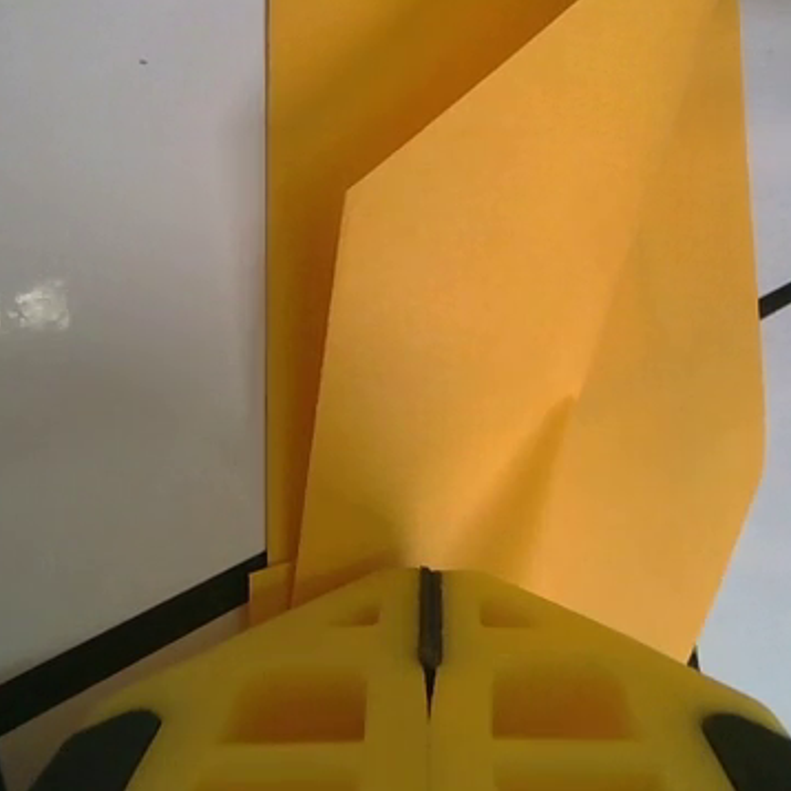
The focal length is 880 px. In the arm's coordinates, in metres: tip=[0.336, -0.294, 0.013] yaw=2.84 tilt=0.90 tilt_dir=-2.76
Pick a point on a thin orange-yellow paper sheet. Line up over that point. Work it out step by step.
Thin orange-yellow paper sheet: pixel (518, 352)
Spot straight below the gripper: (395, 603)
Offset right in the picture ≈ 0.013 m
Offset up in the picture ≈ 0.028 m
Picture right, in the arm's axes = (cos(yaw), sin(yaw)) = (cos(2.84), sin(2.84)) = (-0.955, 0.297)
Picture up, in the arm's axes = (-sin(yaw), cos(yaw)) = (-0.297, -0.955)
Move = offset right × picture right + offset up × picture up = 0.013 × (-0.955, 0.297) + 0.028 × (-0.297, -0.955) = (-0.021, -0.023) m
Target = tip + move = (0.336, -0.294) + (-0.021, -0.023) = (0.315, -0.317) m
Length of the move = √((-0.021)² + (-0.023)²) = 0.031 m
Already lined up (within 0.02 m)? 0.031 ≥ 0.02, so no
